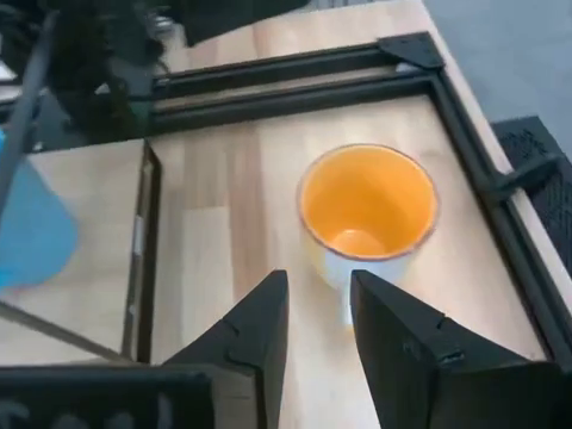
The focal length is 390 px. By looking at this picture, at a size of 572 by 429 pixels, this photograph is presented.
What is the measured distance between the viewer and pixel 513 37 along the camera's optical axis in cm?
176.4

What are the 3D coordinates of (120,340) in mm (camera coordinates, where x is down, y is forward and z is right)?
(88, 267, -115)

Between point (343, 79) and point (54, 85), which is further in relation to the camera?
point (343, 79)

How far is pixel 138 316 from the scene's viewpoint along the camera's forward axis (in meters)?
0.296

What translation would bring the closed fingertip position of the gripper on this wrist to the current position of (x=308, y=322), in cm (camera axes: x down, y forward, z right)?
(6.8, 20.4, 0.8)

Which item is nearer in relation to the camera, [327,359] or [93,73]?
[327,359]

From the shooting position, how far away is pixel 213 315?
32.0 cm

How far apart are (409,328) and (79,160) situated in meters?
0.361

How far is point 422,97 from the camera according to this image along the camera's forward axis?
431 mm

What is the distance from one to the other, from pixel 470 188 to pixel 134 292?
31.2 cm

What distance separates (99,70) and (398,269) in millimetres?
320

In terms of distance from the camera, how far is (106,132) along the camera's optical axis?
1.251ft

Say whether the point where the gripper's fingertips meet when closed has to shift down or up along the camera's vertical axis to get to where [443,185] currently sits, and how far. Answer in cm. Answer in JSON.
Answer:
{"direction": "up", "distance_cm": 4.7}

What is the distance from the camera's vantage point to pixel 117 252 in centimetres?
30.3

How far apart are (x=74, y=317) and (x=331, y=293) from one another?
0.199 meters

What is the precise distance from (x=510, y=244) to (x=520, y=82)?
162.0cm

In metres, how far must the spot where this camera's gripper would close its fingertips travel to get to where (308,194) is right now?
0.152

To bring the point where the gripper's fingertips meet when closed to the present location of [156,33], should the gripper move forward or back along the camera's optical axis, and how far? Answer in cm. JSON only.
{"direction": "forward", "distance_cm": 12.7}

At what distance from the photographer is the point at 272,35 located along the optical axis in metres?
0.501

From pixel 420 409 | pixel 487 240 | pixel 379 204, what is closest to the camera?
pixel 420 409

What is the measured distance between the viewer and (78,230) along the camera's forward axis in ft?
1.032

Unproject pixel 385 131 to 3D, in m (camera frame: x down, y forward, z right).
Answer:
(-0.088, 0.411, 0.105)

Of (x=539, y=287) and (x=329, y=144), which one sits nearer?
(x=539, y=287)

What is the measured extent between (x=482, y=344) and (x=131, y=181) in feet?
1.064

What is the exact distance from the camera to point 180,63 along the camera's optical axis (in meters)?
0.484

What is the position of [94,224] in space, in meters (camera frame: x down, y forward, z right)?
(0.008, 0.317, -0.159)

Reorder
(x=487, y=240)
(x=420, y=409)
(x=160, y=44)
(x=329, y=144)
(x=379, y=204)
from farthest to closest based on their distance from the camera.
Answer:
(x=329, y=144) > (x=487, y=240) > (x=379, y=204) > (x=160, y=44) > (x=420, y=409)
